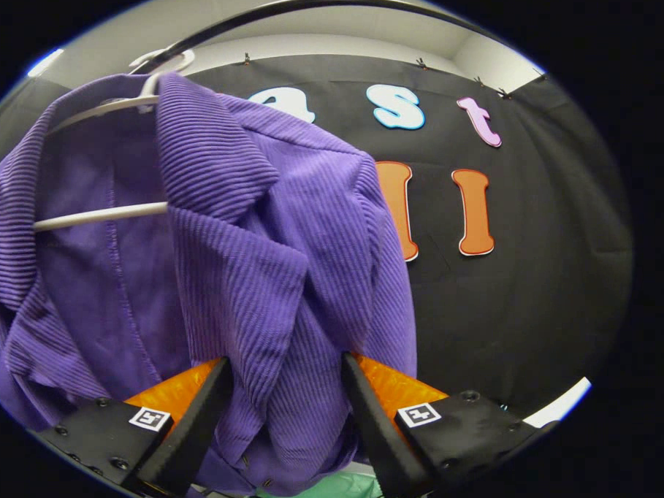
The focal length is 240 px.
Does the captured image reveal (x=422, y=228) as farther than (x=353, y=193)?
Yes

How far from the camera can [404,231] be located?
0.674 meters

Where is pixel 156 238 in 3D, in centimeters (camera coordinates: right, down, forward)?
(-12.0, -1.0, 12.9)

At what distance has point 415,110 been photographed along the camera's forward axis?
2.271 ft

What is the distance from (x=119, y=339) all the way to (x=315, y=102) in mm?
862

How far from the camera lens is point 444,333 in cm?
69.5

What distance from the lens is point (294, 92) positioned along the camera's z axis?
0.659m

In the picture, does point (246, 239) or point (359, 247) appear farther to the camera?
point (359, 247)

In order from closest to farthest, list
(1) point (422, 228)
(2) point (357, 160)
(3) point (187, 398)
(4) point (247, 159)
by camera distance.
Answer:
(3) point (187, 398), (4) point (247, 159), (2) point (357, 160), (1) point (422, 228)

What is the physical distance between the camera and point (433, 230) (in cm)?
68.7

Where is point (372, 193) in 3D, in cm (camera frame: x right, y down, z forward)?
(2.6, -3.8, 13.9)

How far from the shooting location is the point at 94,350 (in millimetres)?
83

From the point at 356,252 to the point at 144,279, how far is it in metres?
0.143

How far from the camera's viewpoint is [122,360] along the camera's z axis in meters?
0.101

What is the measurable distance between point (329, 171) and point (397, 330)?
13.2 cm

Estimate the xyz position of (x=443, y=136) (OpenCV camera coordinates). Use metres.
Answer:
(0.431, -0.458, 0.700)

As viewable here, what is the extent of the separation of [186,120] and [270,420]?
20.7 cm

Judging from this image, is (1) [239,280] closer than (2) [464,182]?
Yes

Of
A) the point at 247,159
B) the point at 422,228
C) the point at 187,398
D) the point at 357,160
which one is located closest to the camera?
the point at 187,398

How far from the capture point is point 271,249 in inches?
4.30

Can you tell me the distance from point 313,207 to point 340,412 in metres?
0.148

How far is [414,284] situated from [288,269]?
0.645 meters

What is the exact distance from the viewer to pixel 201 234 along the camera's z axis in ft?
0.312
